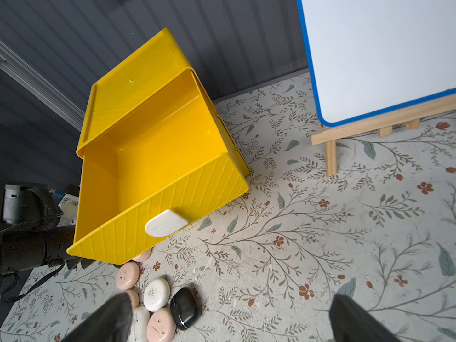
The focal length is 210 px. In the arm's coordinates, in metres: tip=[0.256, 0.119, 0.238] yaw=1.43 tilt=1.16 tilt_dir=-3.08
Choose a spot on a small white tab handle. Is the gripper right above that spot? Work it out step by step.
Small white tab handle: pixel (167, 222)
Going straight down, the gripper lands at: (312, 339)
Gap right in the picture ≈ -0.097 m
Gap up in the picture ≈ 0.083 m
Picture right, in the arm's axes = (cos(yaw), sin(yaw)) = (cos(1.43), sin(1.43)) = (0.140, 0.990)
Picture up, in the arm's axes = (-sin(yaw), cos(yaw)) = (-0.990, 0.140)
Move = gap right × picture right + gap up × picture up = -0.097 × (0.140, 0.990) + 0.083 × (-0.990, 0.140) = (-0.096, -0.084) m
New position = tip + move = (0.256, 0.119) + (-0.096, -0.084) = (0.160, 0.035) m
Distance to move = √((-0.096)² + (-0.084)²) = 0.128 m
Lined up (within 0.02 m)? 0.128 ≥ 0.02, so no
